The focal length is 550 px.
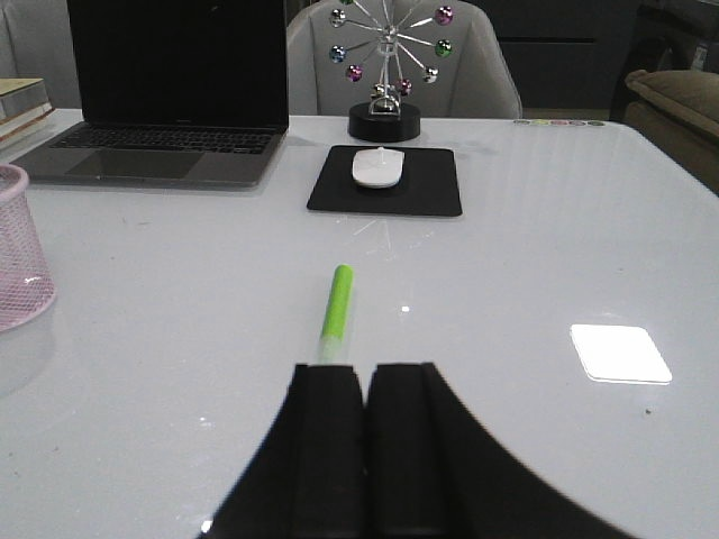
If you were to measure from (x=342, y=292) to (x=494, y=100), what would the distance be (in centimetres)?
61.7

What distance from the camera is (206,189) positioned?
0.624 m

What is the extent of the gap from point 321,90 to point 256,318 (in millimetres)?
706

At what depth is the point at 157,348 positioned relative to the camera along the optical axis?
15.19 inches

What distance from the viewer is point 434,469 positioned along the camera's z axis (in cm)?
8.6

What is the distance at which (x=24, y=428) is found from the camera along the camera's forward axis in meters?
0.324

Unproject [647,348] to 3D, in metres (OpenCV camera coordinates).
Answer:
(0.203, 0.064, 0.390)

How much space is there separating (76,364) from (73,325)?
1.90 inches

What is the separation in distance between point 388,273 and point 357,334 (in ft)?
0.284

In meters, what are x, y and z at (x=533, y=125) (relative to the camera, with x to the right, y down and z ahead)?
(0.267, -0.198, 0.839)

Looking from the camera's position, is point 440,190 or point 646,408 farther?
point 440,190

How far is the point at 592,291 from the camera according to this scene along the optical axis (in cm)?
45.2

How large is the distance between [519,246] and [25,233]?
40.5 cm

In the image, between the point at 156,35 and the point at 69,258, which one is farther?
the point at 156,35

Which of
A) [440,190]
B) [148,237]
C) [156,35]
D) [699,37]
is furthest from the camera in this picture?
[699,37]

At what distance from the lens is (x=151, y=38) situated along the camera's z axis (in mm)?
766

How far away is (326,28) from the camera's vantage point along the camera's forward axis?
99.8 cm

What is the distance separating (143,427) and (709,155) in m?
1.302

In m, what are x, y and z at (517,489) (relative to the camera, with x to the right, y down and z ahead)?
(0.022, 0.031, 0.075)

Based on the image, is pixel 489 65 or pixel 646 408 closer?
pixel 646 408

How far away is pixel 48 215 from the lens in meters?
0.567

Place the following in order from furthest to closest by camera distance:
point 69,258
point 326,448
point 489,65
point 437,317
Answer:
1. point 489,65
2. point 69,258
3. point 437,317
4. point 326,448

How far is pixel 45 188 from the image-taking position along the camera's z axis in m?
0.622
